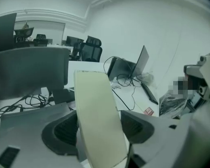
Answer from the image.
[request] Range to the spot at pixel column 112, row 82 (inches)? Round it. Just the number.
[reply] 24
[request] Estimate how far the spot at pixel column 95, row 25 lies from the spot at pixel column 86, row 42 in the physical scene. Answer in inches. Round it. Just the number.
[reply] 79
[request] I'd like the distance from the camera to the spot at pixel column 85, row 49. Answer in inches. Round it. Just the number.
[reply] 39
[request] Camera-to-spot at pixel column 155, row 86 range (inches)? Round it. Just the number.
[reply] 45
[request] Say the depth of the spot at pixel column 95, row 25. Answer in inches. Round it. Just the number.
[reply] 76
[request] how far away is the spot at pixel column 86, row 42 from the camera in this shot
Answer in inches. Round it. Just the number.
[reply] 37
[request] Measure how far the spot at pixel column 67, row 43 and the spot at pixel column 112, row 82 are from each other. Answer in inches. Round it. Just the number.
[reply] 115
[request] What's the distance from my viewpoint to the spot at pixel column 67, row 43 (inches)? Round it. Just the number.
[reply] 84
